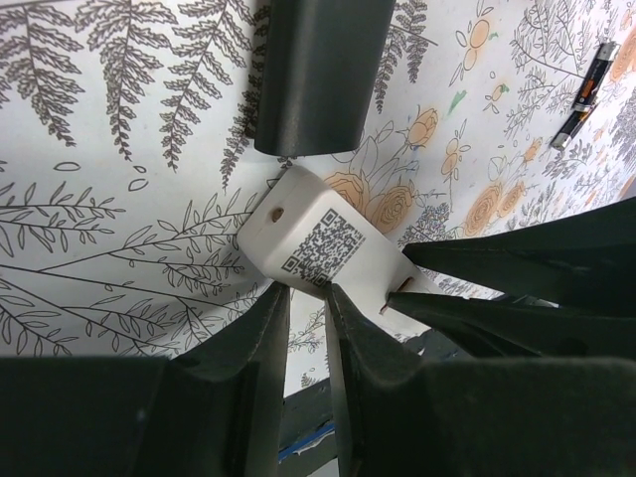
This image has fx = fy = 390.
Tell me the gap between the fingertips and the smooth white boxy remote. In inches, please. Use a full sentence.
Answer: The straight-line distance between the gripper tips and the smooth white boxy remote is 1.2in.
